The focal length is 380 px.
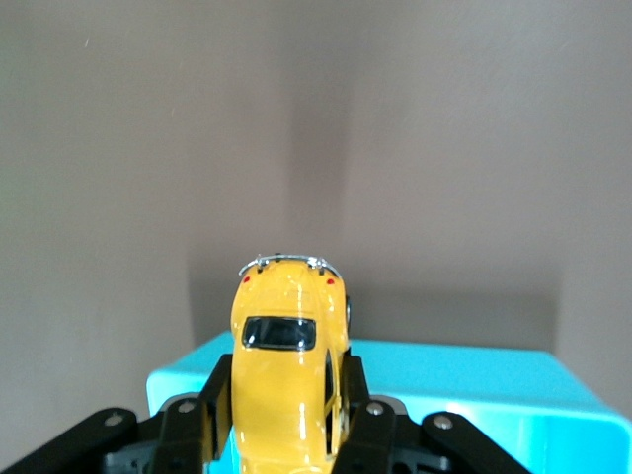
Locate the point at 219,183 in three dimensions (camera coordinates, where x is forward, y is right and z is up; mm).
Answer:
(355, -92, 51)

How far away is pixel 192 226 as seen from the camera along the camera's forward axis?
369 millimetres

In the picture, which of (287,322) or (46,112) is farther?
(46,112)

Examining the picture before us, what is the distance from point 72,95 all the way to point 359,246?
0.32 meters

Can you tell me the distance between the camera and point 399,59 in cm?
30.1

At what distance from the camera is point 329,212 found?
0.34 metres

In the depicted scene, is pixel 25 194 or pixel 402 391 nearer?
pixel 402 391

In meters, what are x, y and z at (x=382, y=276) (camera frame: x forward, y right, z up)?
(0.334, 0.056, -0.033)

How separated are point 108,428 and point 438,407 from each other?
19.5 cm

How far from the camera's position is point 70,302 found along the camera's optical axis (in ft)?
1.38

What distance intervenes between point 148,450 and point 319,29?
0.31 m

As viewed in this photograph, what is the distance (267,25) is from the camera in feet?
1.05

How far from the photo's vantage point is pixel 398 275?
0.33 metres

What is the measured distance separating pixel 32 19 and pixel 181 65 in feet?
0.55

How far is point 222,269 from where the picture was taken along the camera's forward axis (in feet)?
1.21

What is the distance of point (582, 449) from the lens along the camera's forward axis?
0.27 m

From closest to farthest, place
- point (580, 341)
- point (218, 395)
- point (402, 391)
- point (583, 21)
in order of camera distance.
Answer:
point (218, 395)
point (402, 391)
point (583, 21)
point (580, 341)
